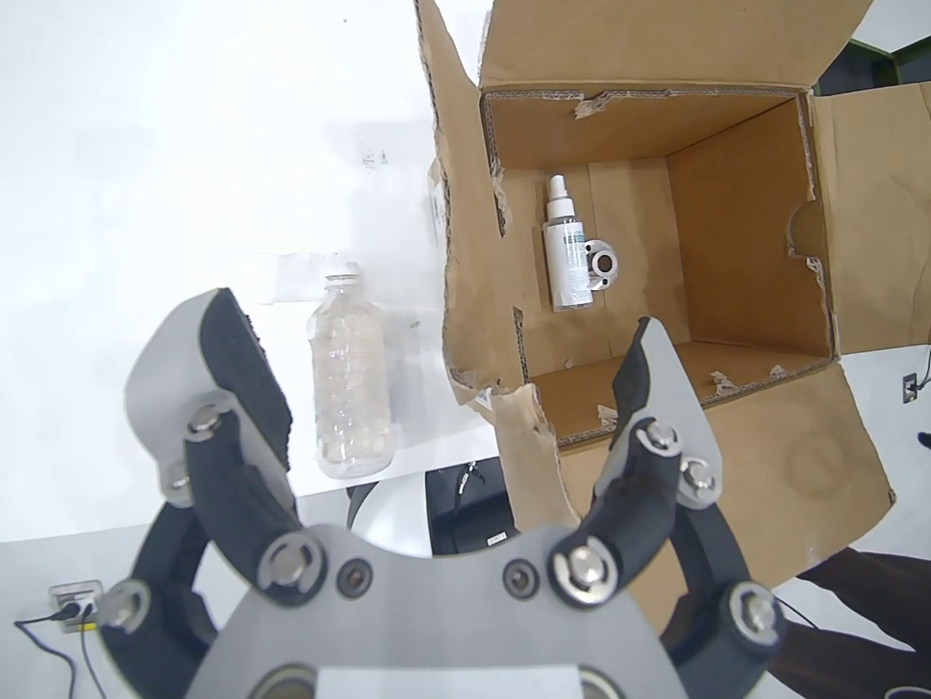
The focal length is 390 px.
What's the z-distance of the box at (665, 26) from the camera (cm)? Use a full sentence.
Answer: Along the camera's viewing axis, the box at (665, 26) is 23.7cm out.
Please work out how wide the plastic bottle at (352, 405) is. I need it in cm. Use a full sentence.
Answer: A gripper closing on the plastic bottle at (352, 405) needs an opening of about 6.3cm.
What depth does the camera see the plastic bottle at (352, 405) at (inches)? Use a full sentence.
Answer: The distance between the lens and the plastic bottle at (352, 405) is 13.5in.
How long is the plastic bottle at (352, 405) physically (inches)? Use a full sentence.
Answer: The longest measurement of the plastic bottle at (352, 405) is around 7.2in.
